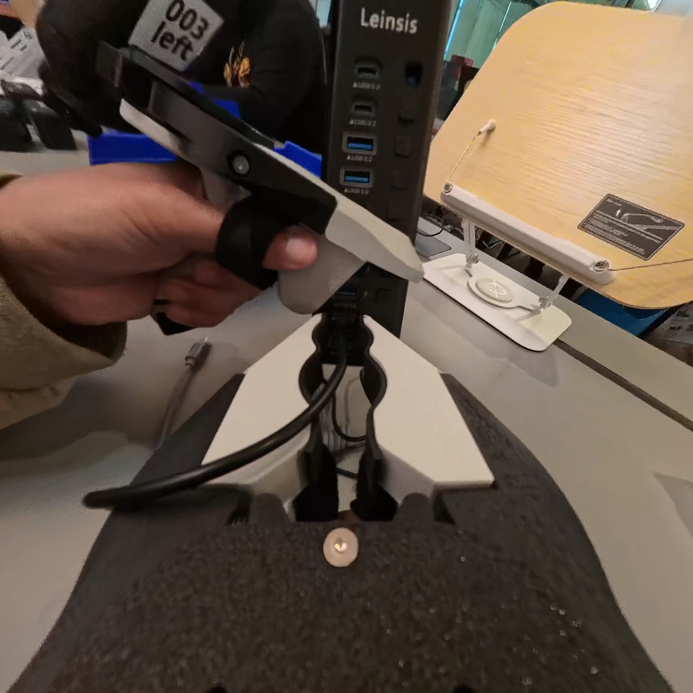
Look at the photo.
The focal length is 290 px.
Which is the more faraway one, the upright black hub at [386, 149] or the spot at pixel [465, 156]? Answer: The spot at pixel [465, 156]
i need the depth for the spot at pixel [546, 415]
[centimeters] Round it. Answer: 31 centimeters
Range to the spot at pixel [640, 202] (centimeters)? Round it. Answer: 28 centimeters
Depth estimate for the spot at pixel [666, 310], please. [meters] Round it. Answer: 1.41 meters
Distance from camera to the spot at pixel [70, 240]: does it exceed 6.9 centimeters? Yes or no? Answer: Yes
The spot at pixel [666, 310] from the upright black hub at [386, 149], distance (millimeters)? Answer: 2005 millimeters
